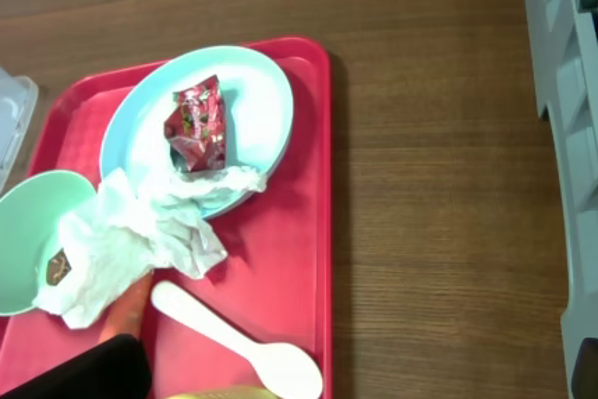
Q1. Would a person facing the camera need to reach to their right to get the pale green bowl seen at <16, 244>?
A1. Yes

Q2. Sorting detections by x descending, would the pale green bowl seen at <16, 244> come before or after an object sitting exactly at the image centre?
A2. After

